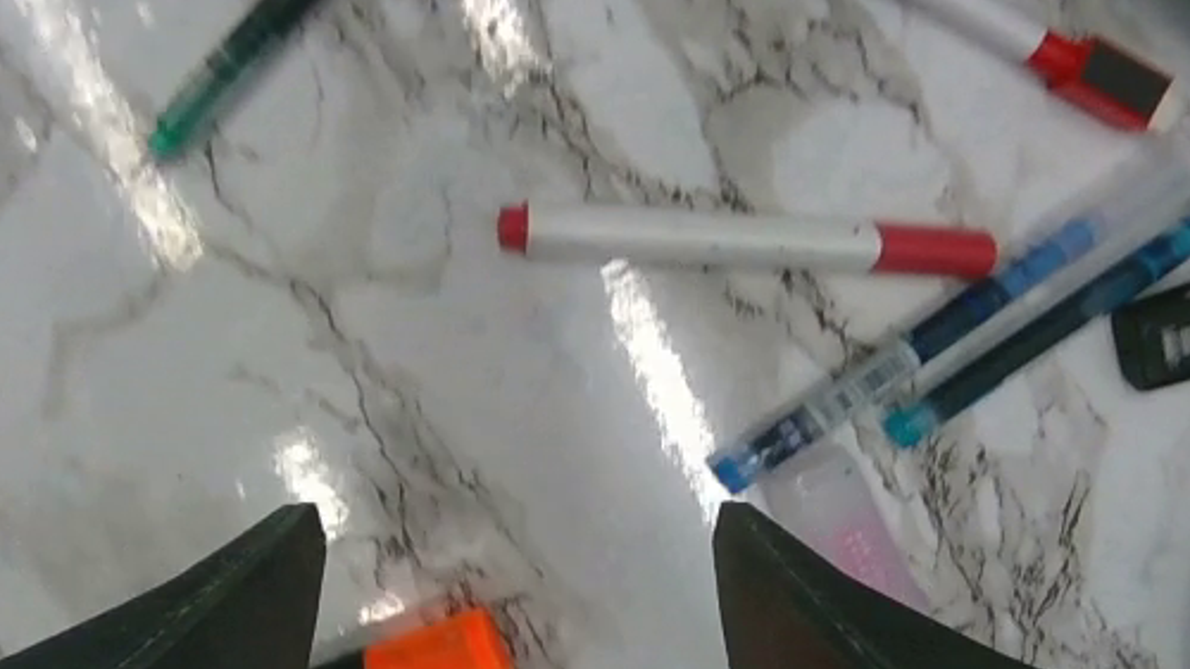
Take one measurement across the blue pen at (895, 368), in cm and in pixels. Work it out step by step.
True span ≈ 14.3 cm
Opposite edges: (726, 486), (1186, 168)
Span in pixels = √((1186 − 726)² + (486 − 168)²) = 559 px
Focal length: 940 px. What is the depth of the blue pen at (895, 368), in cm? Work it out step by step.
Depth = focal length × true span / span in pixels = 940 × 14.3 / 559 = 24.0 cm
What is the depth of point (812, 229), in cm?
22.6
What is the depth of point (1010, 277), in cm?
23.2
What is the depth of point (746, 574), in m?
0.126
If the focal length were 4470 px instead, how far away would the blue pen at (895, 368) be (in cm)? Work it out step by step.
Depth = focal length × true span / span in pixels = 4470 × 14.3 / 559 = 114.3 cm
